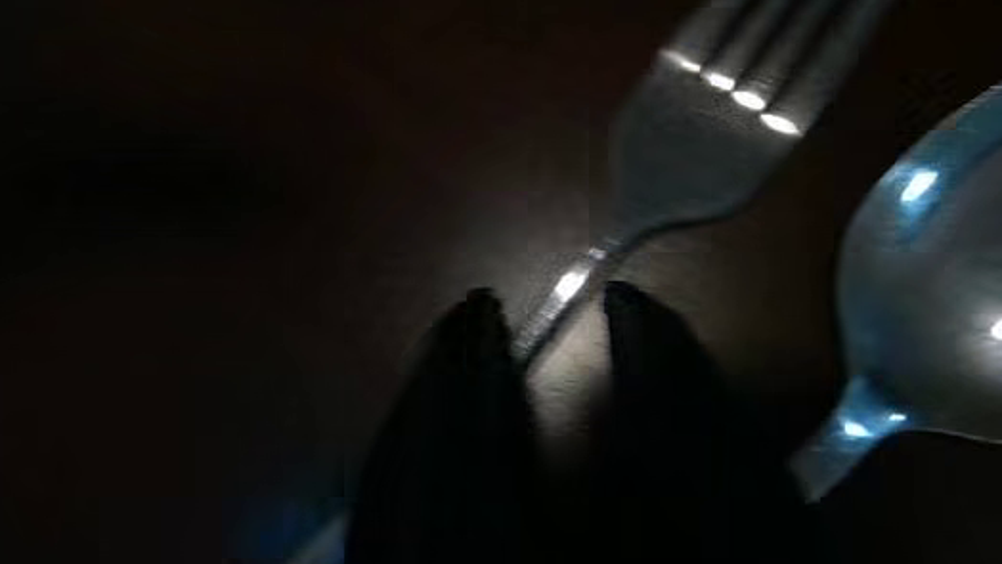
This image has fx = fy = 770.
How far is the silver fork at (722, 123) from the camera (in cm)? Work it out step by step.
Real size ≈ 2.3 cm
Opposite edges: (653, 68), (775, 166)
Size in pixels = √((775 − 653)² + (166 − 68)²) = 156 px
Distance from the camera = focal length × real size / size in pixels = 770 × 2.3 / 156 = 11.4 cm
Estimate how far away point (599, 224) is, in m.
0.115
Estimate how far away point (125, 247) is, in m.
0.124
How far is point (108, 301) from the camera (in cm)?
12.3
